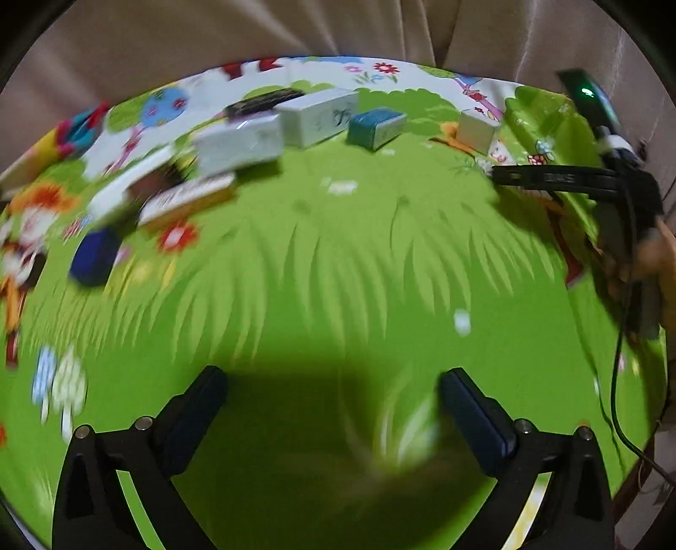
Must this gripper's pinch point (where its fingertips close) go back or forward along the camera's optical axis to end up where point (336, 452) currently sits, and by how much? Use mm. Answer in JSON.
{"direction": "back", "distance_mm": 27}

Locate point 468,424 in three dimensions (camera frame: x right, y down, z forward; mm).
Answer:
(54, 52, 85)

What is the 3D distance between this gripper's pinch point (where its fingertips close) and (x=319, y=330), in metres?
0.02

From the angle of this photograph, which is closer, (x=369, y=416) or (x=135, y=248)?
(x=369, y=416)

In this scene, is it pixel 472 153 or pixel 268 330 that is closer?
pixel 268 330

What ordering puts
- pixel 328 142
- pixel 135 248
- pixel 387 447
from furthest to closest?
pixel 328 142 → pixel 135 248 → pixel 387 447

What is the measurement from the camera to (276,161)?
0.712ft

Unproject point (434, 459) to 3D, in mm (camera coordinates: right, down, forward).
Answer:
(49, 80, 101)

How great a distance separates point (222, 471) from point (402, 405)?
0.09 meters

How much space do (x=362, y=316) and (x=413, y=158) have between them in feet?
0.59

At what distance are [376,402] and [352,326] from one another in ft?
0.14

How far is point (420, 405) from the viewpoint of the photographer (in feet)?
0.38

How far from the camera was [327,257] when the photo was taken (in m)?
0.16

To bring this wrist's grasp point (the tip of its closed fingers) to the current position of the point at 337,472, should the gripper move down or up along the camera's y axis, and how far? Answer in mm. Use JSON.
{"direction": "down", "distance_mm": 47}

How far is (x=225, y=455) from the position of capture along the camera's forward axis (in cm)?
10.0

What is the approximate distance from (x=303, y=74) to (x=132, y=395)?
1.528 feet

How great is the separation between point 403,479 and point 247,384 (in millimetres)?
90

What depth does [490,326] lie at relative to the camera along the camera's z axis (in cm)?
13.6

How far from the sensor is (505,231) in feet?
0.58

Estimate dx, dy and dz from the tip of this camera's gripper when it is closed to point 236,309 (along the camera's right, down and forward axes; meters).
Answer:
(-0.054, -0.025, 0.010)

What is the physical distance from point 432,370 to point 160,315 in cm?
16.2

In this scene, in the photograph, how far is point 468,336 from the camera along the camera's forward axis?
0.13m

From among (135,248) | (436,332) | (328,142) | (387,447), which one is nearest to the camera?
(387,447)

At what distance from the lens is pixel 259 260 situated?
158mm

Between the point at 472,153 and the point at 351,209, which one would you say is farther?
the point at 472,153

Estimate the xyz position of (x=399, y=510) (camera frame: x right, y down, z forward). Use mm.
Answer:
(31, 102, 88)

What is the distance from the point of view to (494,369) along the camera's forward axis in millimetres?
122
